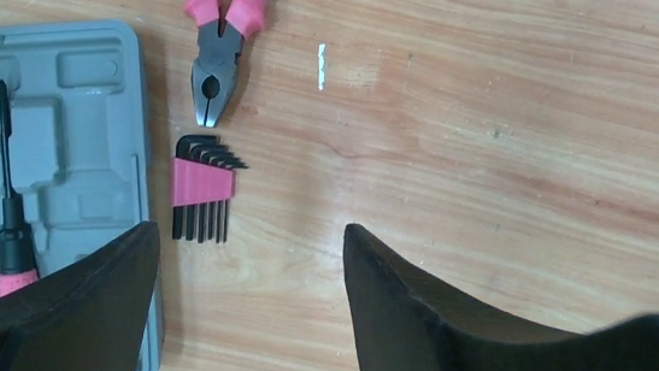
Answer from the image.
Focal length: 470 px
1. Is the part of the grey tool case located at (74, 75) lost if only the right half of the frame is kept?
yes
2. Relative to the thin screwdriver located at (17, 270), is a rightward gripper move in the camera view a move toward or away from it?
away from
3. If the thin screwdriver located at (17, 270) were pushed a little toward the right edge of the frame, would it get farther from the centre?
no
